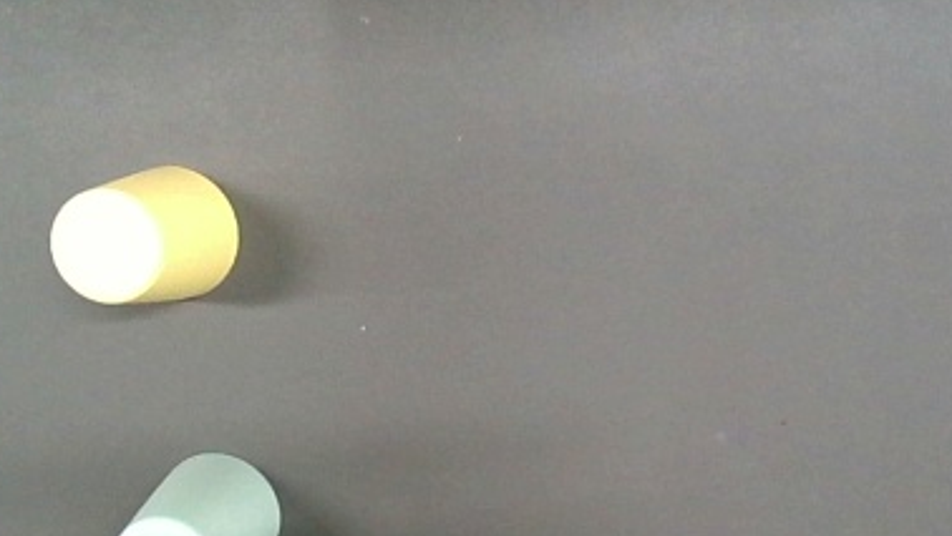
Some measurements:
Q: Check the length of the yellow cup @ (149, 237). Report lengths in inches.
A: 3.9 in
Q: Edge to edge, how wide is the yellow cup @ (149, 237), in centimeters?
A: 6.6 cm
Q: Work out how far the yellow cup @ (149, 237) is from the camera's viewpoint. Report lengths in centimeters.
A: 47.5 cm
